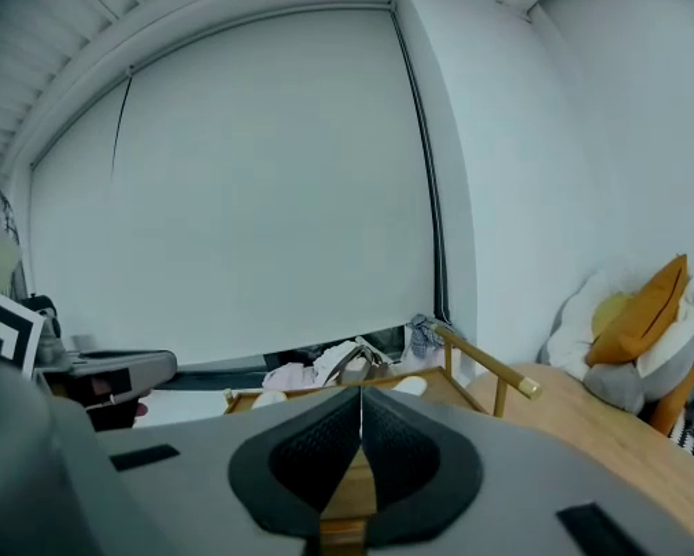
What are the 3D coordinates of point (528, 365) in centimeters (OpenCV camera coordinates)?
(85.0, 40.5, 71.8)

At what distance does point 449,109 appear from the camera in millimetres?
651

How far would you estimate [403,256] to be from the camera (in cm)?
96.0

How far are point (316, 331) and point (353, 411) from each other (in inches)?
35.50

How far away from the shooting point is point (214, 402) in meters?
0.940

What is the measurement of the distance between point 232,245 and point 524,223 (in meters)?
1.269

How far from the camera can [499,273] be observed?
2.333 ft

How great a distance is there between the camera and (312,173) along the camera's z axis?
86.5 cm

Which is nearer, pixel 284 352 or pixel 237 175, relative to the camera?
pixel 237 175

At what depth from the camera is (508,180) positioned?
67.1cm

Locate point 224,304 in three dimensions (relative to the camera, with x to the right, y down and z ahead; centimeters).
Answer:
(-56.7, 11.4, 88.6)

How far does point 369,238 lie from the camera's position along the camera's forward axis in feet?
3.041

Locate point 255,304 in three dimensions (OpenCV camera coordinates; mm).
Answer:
(-416, 115, 905)

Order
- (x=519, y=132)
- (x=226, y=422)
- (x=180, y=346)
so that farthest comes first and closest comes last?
(x=180, y=346) → (x=519, y=132) → (x=226, y=422)

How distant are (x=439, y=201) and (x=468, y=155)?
273 millimetres

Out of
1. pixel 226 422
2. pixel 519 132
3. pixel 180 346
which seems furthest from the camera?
pixel 180 346

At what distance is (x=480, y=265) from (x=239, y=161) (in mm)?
1110

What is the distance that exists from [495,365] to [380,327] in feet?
2.309

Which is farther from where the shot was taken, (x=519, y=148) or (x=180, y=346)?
(x=180, y=346)

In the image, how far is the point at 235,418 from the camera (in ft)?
0.219

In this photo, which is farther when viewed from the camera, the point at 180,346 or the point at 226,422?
the point at 180,346

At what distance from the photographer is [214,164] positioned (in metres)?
0.819

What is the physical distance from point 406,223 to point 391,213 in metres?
0.085
